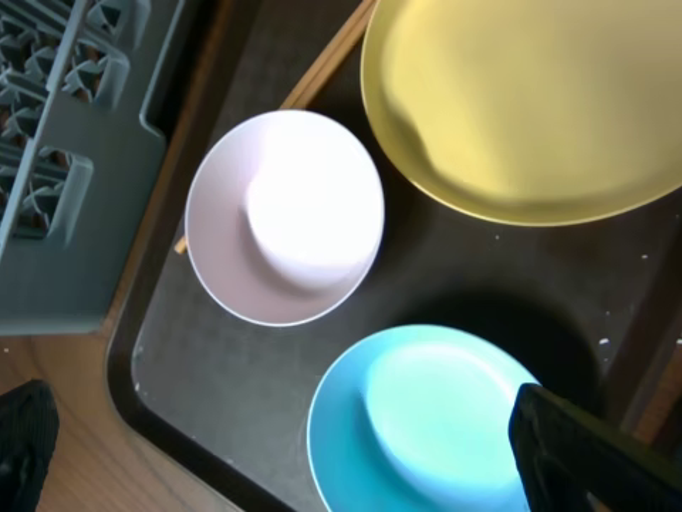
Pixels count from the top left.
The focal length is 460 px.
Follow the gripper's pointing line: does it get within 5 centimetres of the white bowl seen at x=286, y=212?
yes
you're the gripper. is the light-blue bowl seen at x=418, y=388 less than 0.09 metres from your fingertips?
no
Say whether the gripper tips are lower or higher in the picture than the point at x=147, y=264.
lower
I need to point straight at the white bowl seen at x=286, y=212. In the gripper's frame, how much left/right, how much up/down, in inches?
0.2 inches right / 1.2 inches down
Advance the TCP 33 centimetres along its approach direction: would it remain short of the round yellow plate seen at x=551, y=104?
no
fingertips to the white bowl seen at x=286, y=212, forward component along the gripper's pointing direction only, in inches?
roughly 8.4 inches
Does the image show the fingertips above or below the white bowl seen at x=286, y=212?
below
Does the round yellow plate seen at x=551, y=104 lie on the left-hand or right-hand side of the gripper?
right
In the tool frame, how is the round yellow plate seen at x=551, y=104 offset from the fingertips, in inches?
5.7 inches right / 1.7 inches up / 7.2 inches forward
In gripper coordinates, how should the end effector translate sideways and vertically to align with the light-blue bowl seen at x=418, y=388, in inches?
3.1 inches right / 4.2 inches down
